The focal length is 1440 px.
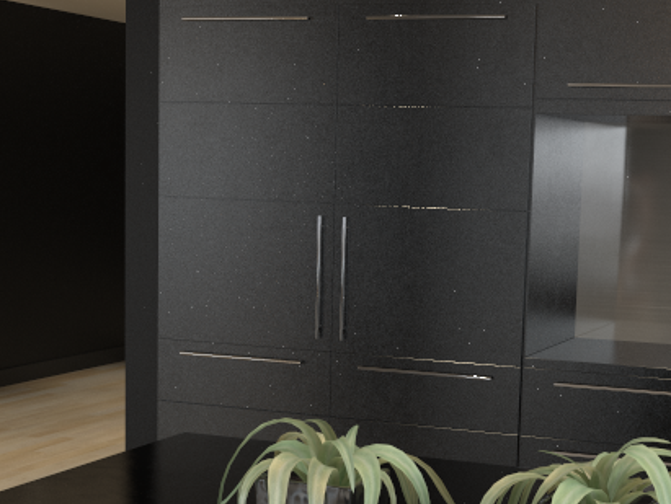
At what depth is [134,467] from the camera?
2794 millimetres

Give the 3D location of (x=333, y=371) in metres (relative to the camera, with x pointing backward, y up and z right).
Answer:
(-5.14, -0.43, -0.01)

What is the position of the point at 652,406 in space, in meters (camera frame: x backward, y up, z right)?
(-4.68, -0.51, 1.04)

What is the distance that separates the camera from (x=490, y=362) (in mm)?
4902

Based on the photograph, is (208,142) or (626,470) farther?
(208,142)

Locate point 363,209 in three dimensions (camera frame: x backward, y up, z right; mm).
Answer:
(-5063, 145, 98)

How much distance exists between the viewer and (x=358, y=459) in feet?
6.59

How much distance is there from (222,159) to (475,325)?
112 centimetres

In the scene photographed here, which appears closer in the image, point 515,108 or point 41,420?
point 515,108

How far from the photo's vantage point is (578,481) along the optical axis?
6.28 feet

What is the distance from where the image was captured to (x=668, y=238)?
5.32 m

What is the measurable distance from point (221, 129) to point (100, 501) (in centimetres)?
290

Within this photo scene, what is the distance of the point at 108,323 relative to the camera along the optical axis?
11789 millimetres

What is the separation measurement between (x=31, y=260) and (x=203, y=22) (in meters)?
5.87

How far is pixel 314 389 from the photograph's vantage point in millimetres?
5171

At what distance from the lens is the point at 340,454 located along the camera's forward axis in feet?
6.80

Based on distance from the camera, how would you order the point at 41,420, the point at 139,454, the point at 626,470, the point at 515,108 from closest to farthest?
the point at 626,470
the point at 139,454
the point at 515,108
the point at 41,420

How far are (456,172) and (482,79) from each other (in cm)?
32

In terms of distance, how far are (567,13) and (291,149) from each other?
1.08m

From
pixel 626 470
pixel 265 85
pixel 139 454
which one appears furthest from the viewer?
pixel 265 85

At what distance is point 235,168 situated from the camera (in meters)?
5.26

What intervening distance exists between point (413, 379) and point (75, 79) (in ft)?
22.5
